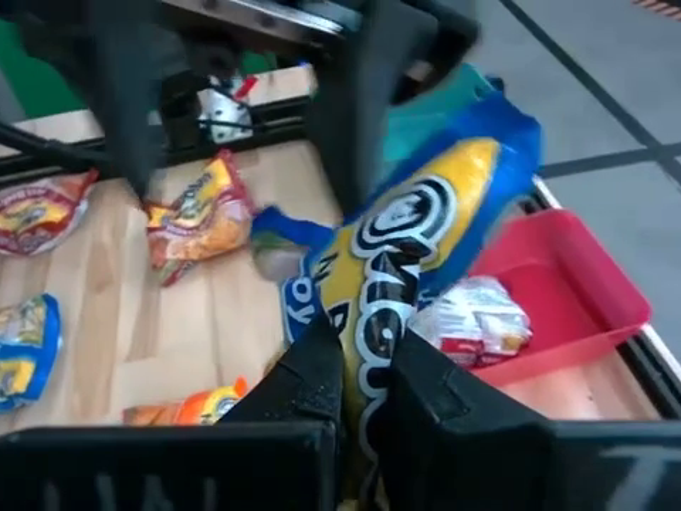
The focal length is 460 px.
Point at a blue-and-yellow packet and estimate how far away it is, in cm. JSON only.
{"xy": [382, 263], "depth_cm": 9.4}
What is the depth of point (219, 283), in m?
0.493
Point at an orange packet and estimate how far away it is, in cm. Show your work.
Location: (199, 227)
Endpoints: (149, 242), (245, 190)
Span in the image = √((245 − 149)² + (242 − 190)²) = 109 px
True span ≈ 11.9 cm
Depth = focal length × true span / span in the image = 460 × 11.9 / 109 = 50.2 cm
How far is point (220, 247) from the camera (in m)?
0.496
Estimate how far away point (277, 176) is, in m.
0.592
